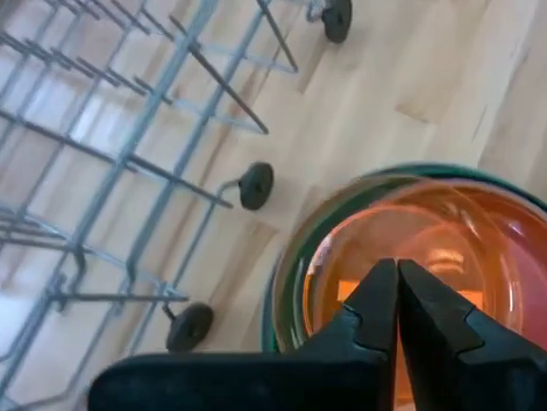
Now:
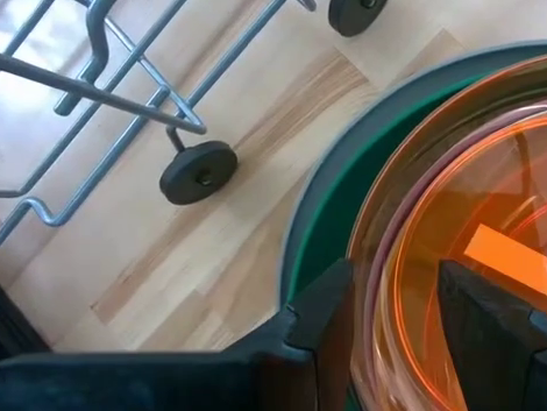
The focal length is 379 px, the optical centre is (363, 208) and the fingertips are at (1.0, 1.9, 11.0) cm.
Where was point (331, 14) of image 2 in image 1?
[242, 202]
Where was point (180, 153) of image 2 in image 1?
[173, 321]
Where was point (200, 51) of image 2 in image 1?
[168, 249]
